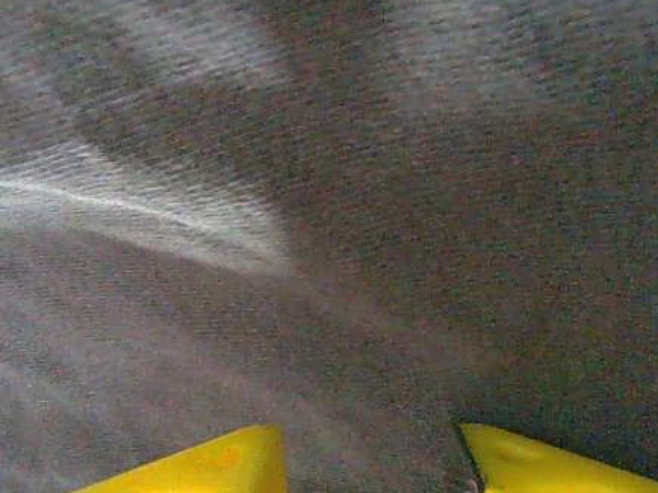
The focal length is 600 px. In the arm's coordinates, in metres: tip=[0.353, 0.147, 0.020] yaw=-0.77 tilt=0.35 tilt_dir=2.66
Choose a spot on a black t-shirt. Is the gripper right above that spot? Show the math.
Black t-shirt: at (409, 139)
Spot straight below the gripper: (375, 430)
Error right in the picture ≈ 0.007 m
Error up in the picture ≈ 0.055 m
Picture right, in the arm's axes = (cos(yaw), sin(yaw)) = (cos(-0.77), sin(-0.77)) = (0.718, -0.696)
Picture up, in the arm's axes = (-sin(yaw), cos(yaw)) = (0.696, 0.718)
Move = error right * picture right + error up * picture up = 0.007 * (0.718, -0.696) + 0.055 * (0.696, 0.718) = (0.043, 0.035) m
Target = tip + move = (0.353, 0.147) + (0.043, 0.035) = (0.396, 0.182) m
Distance to move = sqrt(0.043^2 + 0.035^2) = 0.055 m
Lined up (within 0.02 m)? 0.055 >= 0.02, so no
